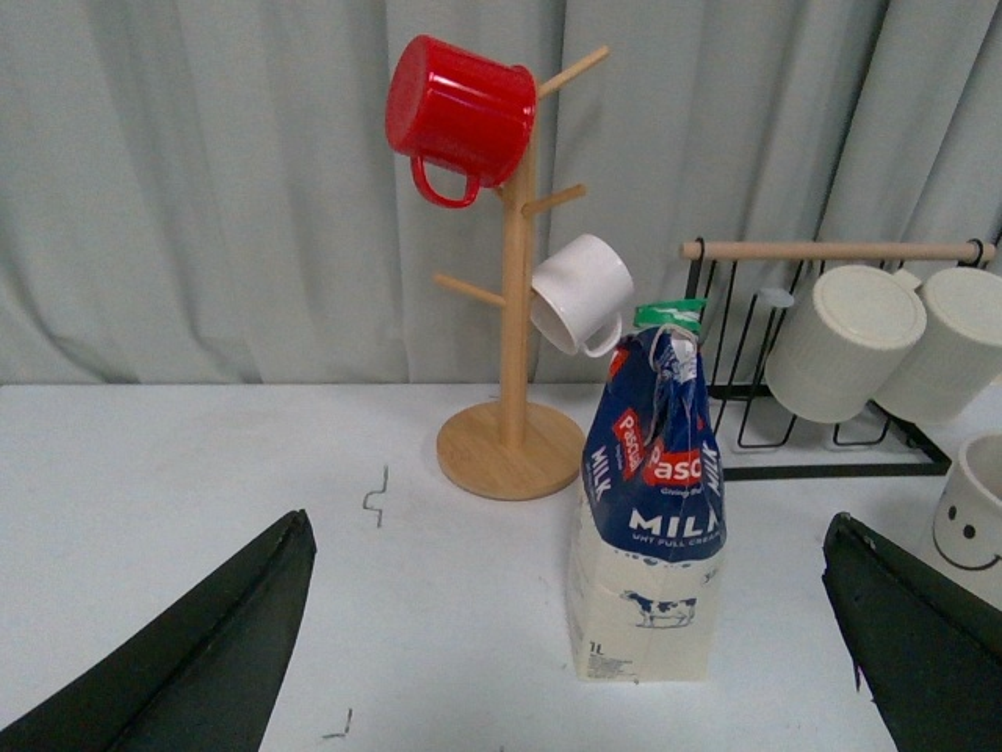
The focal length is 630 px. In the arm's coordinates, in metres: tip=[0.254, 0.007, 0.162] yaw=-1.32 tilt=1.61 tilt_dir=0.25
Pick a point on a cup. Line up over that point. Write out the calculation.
Cup: at (583, 285)
Going straight down, the gripper lands: below the image
Error right in the image ~ 0.055 m
Error up in the image ~ 0.348 m
Image right, in the arm's axes = (cos(yaw), sin(yaw)) = (cos(-1.32), sin(-1.32)) = (0.248, -0.969)
Image up, in the arm's axes = (-sin(yaw), cos(yaw)) = (0.969, 0.248)
Move = error right * image right + error up * image up = 0.055 * (0.248, -0.969) + 0.348 * (0.969, 0.248) = (0.351, 0.033) m
Goal = tip + move = (0.254, 0.007) + (0.351, 0.033) = (0.605, 0.040) m
Distance to move = sqrt(0.351**2 + 0.033**2) = 0.353 m
Already lined up (within 0.02 m)? 0.353 >= 0.02, so no
